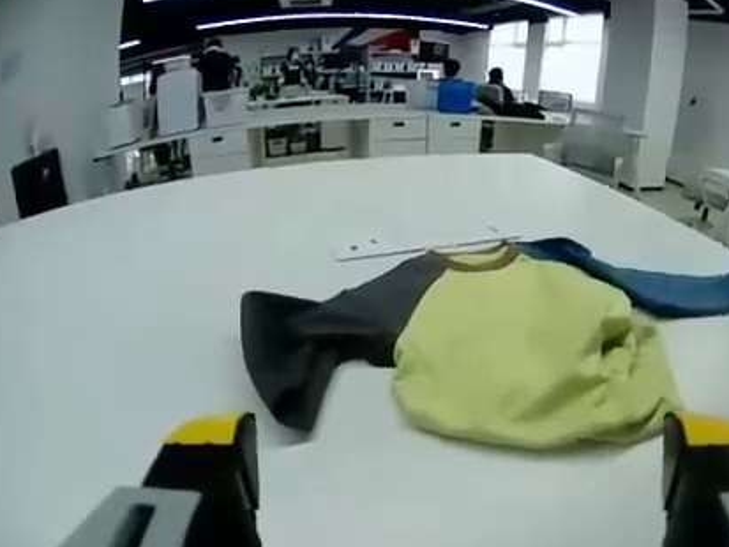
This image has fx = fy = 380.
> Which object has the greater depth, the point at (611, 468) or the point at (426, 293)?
point at (426, 293)
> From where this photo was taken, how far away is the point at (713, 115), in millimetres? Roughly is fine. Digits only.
2712
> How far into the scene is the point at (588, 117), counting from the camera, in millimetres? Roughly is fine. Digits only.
2388
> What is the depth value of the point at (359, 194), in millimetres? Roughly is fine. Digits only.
763
